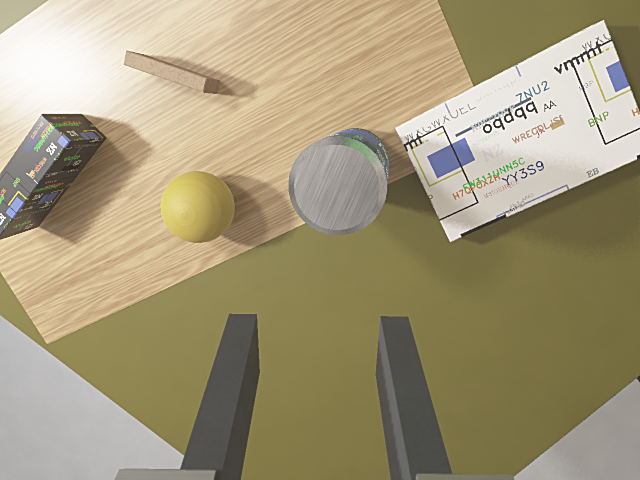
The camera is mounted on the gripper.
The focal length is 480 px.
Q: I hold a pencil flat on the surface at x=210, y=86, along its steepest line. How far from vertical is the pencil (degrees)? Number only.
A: 1
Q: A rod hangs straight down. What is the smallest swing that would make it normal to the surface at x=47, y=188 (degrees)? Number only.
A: 90
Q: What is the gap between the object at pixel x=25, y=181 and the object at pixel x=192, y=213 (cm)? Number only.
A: 7.5
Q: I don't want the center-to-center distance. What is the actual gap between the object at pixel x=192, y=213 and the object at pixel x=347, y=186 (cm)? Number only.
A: 7.2
